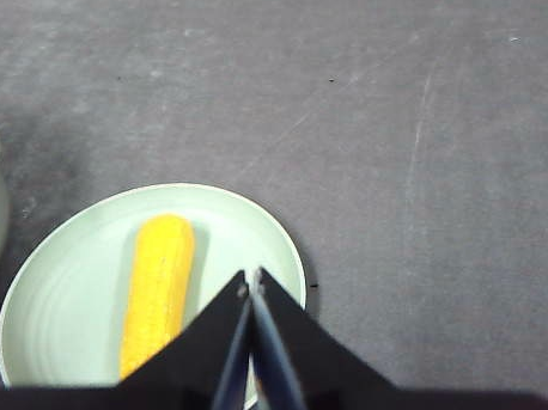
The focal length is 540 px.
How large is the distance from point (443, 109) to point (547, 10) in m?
0.22

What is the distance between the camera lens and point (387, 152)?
0.47 metres

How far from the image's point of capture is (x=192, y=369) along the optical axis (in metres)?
0.08

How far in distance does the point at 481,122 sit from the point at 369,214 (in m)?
0.15

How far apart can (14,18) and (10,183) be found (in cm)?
30.5

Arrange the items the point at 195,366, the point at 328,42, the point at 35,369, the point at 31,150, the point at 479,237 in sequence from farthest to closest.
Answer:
the point at 328,42 > the point at 31,150 > the point at 479,237 > the point at 35,369 > the point at 195,366

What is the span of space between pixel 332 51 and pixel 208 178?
22.0 centimetres

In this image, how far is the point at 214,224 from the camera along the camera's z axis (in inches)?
16.32

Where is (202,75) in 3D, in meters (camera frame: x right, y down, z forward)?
(-0.075, -0.136, 0.560)

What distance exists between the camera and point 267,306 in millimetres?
109

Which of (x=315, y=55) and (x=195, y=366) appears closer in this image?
(x=195, y=366)

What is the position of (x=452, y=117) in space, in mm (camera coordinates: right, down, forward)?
(163, -80, 496)

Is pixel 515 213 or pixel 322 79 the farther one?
pixel 322 79

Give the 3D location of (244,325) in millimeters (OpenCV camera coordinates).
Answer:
(-6, 24, 109)

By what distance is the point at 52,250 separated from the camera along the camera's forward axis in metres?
0.39

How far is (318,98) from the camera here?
526mm

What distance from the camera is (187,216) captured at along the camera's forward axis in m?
0.42

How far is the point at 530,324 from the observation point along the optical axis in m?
0.36

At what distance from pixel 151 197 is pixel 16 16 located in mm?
409

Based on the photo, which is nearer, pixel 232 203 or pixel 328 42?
pixel 232 203

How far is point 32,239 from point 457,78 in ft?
1.37

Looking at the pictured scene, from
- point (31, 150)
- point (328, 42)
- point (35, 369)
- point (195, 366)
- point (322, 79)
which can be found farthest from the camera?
point (328, 42)

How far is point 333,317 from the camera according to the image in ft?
1.21
